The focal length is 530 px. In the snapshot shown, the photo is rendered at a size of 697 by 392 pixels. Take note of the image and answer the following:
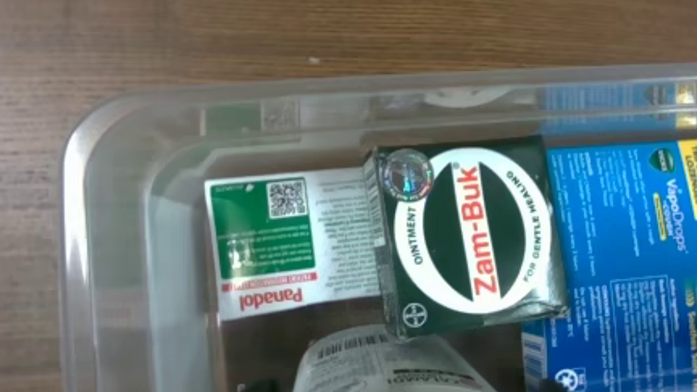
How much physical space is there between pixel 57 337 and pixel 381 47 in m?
0.181

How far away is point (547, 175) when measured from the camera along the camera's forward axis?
18.3 centimetres

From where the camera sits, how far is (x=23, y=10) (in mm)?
237

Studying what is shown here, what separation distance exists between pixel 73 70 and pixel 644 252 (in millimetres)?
244

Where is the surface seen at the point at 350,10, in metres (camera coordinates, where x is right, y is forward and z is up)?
(0.002, 0.240, 0.083)

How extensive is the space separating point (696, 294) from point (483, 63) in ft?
0.437

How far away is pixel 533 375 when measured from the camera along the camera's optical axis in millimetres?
201

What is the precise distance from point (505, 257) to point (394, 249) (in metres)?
0.038

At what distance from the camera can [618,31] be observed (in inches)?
9.52

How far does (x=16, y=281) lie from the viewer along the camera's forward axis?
8.77 inches

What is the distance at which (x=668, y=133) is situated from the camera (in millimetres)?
197

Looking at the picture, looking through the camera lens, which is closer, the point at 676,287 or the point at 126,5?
the point at 676,287

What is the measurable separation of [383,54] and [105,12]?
0.389 ft

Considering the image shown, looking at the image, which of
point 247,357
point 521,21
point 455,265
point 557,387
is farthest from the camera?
point 521,21

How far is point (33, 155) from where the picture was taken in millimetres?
229

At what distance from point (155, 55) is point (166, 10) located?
0.068 feet

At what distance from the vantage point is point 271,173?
19.7 cm

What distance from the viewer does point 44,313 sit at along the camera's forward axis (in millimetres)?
222

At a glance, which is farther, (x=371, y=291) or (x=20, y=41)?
(x=20, y=41)

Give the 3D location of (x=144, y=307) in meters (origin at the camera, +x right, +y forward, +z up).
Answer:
(-0.062, 0.169, -0.035)

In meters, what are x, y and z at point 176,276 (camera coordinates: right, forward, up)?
(-0.064, 0.205, -0.031)

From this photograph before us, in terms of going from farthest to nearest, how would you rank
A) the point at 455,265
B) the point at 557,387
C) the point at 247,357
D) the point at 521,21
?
the point at 521,21, the point at 247,357, the point at 455,265, the point at 557,387
